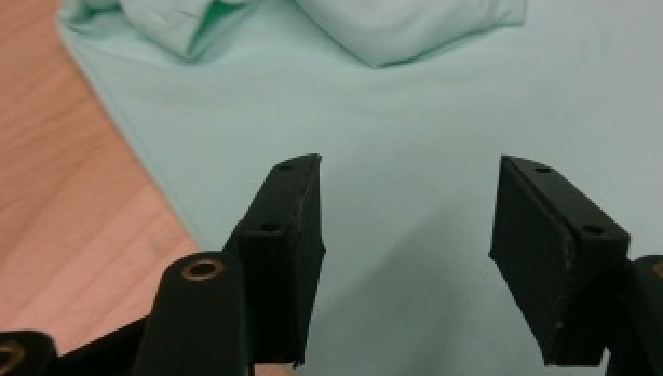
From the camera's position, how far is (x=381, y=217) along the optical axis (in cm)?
13.5

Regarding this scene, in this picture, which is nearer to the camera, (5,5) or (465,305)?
(465,305)

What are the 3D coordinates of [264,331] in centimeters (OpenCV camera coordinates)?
(-1.1, 2.5, 8.2)

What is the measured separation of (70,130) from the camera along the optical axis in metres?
0.160

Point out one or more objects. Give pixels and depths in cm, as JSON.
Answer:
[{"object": "fabric", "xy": [584, 72], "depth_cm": 15.2}]

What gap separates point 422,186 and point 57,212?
10.9 cm

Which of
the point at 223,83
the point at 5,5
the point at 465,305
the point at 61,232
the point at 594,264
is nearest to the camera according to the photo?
the point at 594,264

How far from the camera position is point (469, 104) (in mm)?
150

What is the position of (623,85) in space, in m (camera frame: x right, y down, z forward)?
(0.097, -0.034, 0.148)

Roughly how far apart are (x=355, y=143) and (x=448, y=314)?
5.9 centimetres

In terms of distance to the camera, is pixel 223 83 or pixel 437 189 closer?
pixel 437 189

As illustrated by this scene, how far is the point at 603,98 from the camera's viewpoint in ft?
0.479

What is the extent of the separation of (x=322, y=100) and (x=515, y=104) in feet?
0.206

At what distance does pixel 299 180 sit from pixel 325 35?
0.297 ft

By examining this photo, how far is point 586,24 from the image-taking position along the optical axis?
6.34 inches

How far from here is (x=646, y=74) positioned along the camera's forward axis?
0.149 m

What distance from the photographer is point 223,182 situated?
14.5cm

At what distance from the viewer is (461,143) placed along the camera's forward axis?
14.3 cm
